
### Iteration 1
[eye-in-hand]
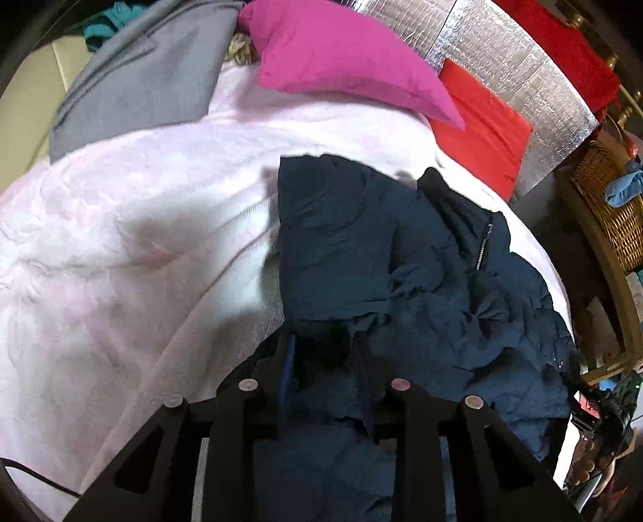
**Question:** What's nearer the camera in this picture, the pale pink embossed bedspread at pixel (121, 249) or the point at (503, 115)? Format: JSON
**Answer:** {"answer": "pale pink embossed bedspread at pixel (121, 249)"}

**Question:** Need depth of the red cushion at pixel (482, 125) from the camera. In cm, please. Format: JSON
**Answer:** {"answer_cm": 52.2}


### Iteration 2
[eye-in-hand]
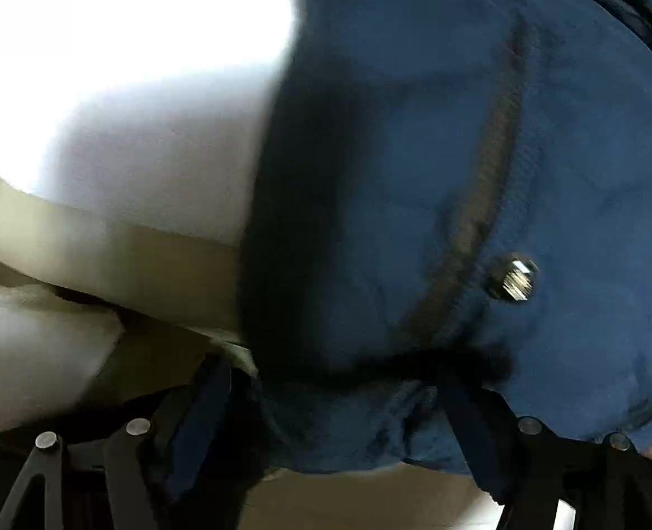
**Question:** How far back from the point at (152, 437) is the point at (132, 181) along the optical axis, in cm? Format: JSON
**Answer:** {"answer_cm": 2.5}

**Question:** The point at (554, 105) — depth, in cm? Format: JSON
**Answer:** {"answer_cm": 7.8}

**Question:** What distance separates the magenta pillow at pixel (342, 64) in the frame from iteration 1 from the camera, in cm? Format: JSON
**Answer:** {"answer_cm": 21.8}

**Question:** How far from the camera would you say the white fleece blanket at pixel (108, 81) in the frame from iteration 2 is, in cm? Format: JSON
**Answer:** {"answer_cm": 8.0}

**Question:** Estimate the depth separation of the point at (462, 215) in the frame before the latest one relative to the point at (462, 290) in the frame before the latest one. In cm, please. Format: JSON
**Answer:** {"answer_cm": 8.4}

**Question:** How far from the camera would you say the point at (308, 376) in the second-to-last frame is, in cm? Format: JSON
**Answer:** {"answer_cm": 13.0}

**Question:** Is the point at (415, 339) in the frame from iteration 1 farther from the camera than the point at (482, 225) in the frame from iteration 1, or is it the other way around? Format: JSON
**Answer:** {"answer": "point at (482, 225) in the frame from iteration 1"}

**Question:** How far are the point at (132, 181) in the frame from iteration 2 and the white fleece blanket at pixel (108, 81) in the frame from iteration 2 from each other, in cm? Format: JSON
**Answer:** {"answer_cm": 3.6}

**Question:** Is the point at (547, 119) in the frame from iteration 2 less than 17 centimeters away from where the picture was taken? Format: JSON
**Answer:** {"answer": true}

